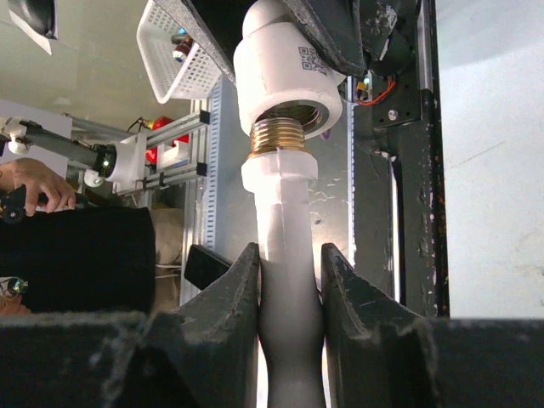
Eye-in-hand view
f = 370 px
Operator: Is the surface at (161, 282) nearer to the point the photo was taken from than the surface at (109, 82)? Reply YES or NO.
Robot: YES.
Operator: how about the surface at (352, 93), is it farther than 40 cm from the camera
Reply YES or NO.
Robot: YES.
Operator: What's the depth to the surface at (505, 160)? In cm, please. A rough figure will do. Tell me briefly.
Robot: About 41 cm from the camera.
Operator: Judging from the image, how far is the surface at (352, 93) from the surface at (109, 82)? In cm, please. A rough figure will do. Tell me briefly.
Robot: Close to 170 cm.
Operator: Determine the additional camera distance of the surface at (436, 53) over the surface at (237, 24). In cm, please. A rough figure will do. Answer in a sentence.
Robot: The surface at (436, 53) sits 32 cm further back.
